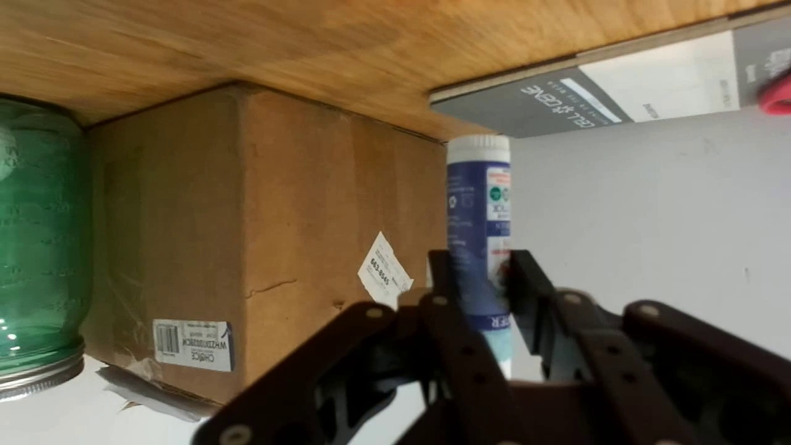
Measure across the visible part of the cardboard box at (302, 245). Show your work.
Actual size ≈ 22.7 cm
Edges: (96, 239), (429, 249)
Apparent size = √((429 − 96)² + (249 − 239)²) = 333 px
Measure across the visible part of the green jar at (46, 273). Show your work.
Actual size ≈ 16.1 cm
Edges: (46, 107), (46, 388)
Apparent size = 388 − 107 = 281 px
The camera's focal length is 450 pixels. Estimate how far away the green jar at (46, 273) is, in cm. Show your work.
Distance = focal length × actual size / apparent size = 450 × 16.1 / 281 = 25.8 cm
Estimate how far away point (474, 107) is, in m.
0.251
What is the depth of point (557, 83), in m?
0.216
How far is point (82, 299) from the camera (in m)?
0.284
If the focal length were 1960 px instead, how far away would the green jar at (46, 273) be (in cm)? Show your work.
Distance = focal length × actual size / apparent size = 1960 × 16.1 / 281 = 112.3 cm
